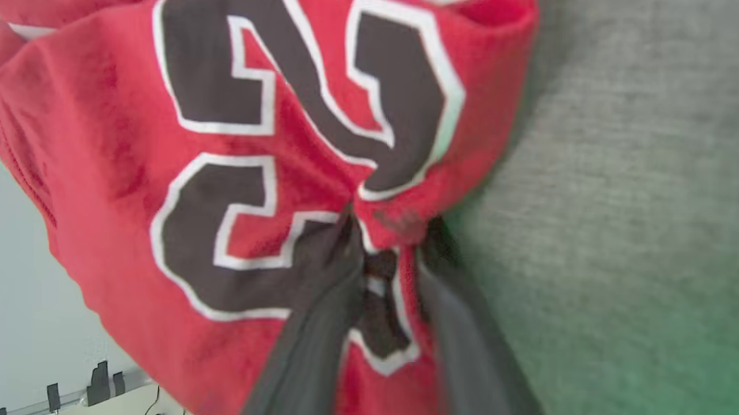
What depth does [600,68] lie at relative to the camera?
2.37 inches

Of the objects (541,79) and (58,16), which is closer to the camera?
(541,79)

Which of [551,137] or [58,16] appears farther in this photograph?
[58,16]

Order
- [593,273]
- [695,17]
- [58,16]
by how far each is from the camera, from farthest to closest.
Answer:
[58,16]
[593,273]
[695,17]

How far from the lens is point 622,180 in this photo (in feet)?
0.21

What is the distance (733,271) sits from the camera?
0.06m

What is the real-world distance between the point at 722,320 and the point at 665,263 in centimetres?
1.2

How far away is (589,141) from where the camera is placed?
0.06 m

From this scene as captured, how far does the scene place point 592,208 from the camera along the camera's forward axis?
0.07m

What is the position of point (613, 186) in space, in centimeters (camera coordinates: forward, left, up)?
(6.4, -4.2, 0.4)

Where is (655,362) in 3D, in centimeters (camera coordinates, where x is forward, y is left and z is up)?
(6.7, -5.1, -2.7)

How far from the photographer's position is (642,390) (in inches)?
2.73

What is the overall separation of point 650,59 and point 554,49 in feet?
0.05

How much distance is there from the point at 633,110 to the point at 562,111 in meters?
0.01

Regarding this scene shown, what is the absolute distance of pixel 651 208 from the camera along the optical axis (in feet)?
0.20

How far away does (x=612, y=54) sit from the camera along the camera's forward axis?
0.192 feet

